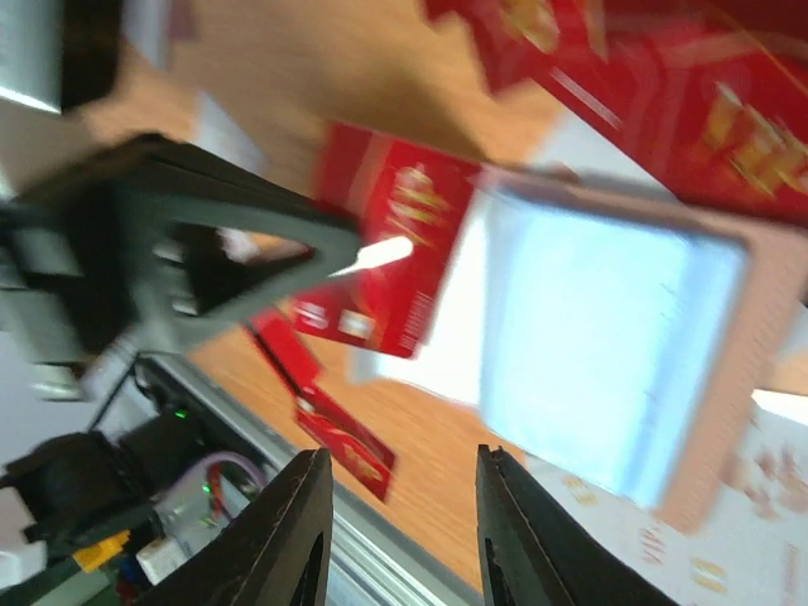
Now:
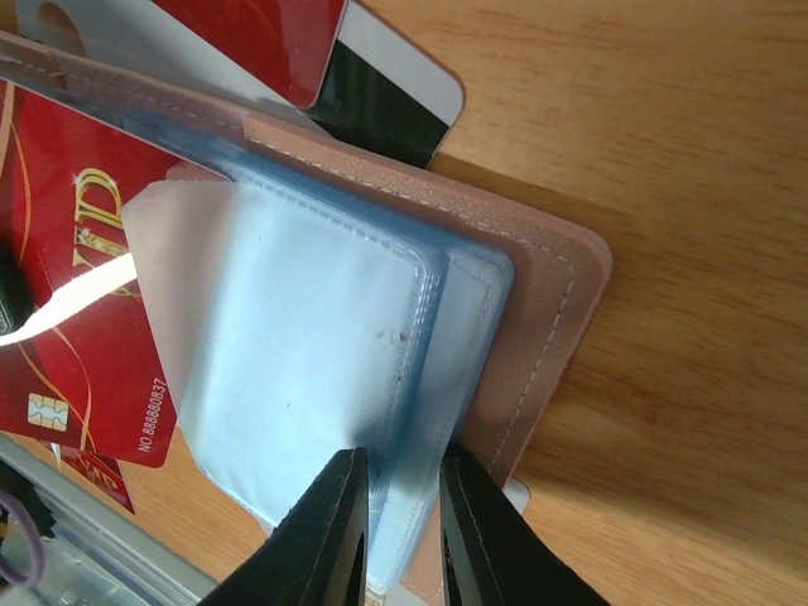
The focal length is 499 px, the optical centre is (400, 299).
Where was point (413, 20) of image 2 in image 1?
out of view
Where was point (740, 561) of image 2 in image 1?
out of view
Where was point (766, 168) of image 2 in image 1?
out of view
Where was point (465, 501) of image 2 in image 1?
on the gripper
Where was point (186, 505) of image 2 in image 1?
[459, 504]
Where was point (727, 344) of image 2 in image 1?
out of view
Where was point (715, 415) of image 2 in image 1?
out of view
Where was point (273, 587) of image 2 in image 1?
on the gripper
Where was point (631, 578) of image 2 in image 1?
out of view
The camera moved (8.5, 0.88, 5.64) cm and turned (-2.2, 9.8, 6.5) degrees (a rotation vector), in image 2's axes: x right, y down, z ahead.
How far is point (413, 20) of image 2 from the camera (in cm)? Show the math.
Match in image 1: out of view, so can't triangulate
Estimated depth ≈ 6.1 cm
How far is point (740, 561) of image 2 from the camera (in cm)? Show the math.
Match in image 1: out of view, so can't triangulate
Estimated depth ≈ 7.8 cm
